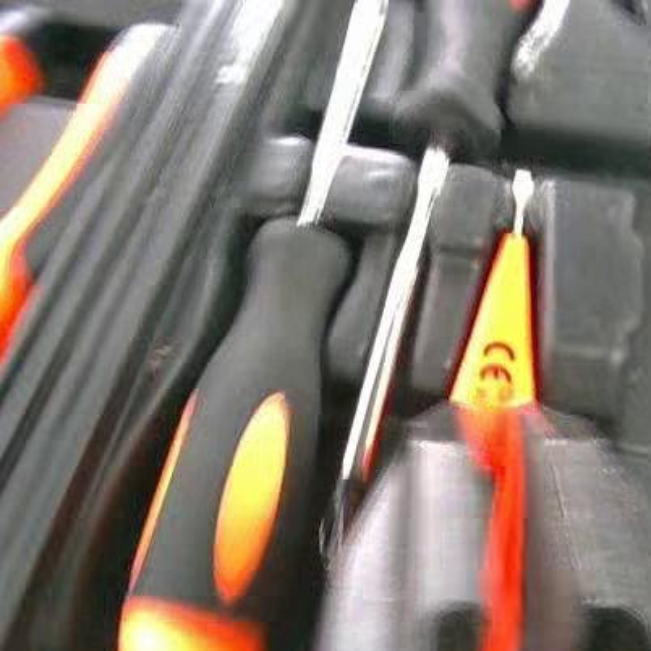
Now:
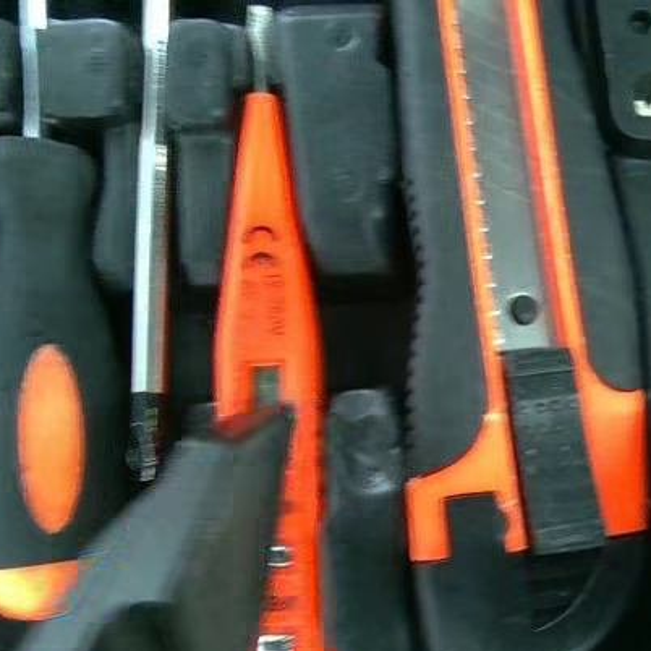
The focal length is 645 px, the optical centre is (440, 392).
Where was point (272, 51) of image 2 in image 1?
[536, 204]
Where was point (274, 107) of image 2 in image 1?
[528, 249]
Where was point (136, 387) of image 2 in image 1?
[344, 469]
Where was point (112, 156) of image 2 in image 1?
[368, 259]
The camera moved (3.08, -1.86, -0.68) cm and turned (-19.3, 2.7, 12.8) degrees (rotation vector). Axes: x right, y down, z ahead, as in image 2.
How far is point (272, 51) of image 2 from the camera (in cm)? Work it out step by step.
Match in image 1: (536, 204)
Lens distortion: small
With the camera's turn undone = (536, 204) rotated by (19.3, -2.7, -12.8) degrees = (441, -83)
Shift in x = 441 - 272 = 169 px
Pixels from centre = 441 - 440 = 1 px
Depth = (focal length * move right - pixels from centre * move ahead) / shift = (645 * 3.08 - 1 * (-0.68)) / 169 = (1986.6 - (-0.68)) / 169 = 1987.28 / 169 = 11.8 cm
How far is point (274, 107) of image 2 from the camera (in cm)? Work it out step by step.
Match in image 1: (528, 249)
Lens distortion: small
With the camera's turn undone = (528, 249) rotated by (19.3, -2.7, -12.8) degrees = (443, -21)
Shift in x = 443 - 274 = 169 px
Pixels from centre = 443 - 440 = 3 px
Depth = (focal length * move right - pixels from centre * move ahead) / shift = (645 * 3.08 - 3 * (-0.68)) / 169 = (1986.6 - (-2.04)) / 169 = 1988.64 / 169 = 11.8 cm
